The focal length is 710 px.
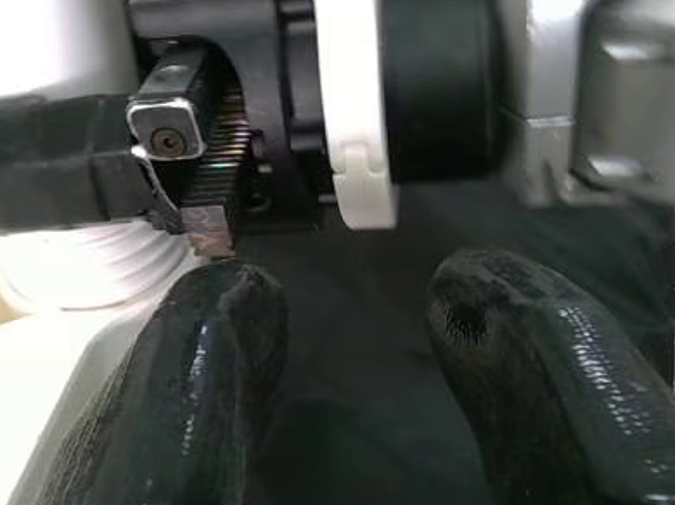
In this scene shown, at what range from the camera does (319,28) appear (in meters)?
0.110

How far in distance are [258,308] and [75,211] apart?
47mm

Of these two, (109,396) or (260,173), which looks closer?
(109,396)

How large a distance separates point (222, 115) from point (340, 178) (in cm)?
2.4

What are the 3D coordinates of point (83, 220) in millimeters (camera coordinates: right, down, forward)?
(-45, -6, 123)

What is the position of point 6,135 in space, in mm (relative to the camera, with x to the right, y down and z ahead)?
(-58, -20, 119)

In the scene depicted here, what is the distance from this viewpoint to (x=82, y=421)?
0.067m

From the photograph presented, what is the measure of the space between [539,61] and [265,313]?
57mm

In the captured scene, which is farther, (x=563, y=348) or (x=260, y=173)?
(x=260, y=173)

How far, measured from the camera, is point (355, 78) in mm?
111

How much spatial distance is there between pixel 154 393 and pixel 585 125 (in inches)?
3.28

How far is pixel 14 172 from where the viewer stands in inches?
4.64

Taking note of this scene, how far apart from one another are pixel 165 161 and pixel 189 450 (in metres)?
0.066

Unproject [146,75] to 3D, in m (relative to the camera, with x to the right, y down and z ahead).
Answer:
(-0.040, -0.037, 0.145)

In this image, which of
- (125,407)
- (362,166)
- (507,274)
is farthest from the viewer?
(362,166)

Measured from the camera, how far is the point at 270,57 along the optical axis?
11.5 cm

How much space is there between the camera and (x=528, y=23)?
107 millimetres

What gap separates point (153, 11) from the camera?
0.386 feet

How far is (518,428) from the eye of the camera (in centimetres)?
7.5

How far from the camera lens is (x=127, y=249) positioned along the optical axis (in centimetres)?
14.6

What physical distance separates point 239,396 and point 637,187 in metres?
0.080

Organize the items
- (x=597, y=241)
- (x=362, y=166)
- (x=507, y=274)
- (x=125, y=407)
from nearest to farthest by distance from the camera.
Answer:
1. (x=125, y=407)
2. (x=507, y=274)
3. (x=362, y=166)
4. (x=597, y=241)
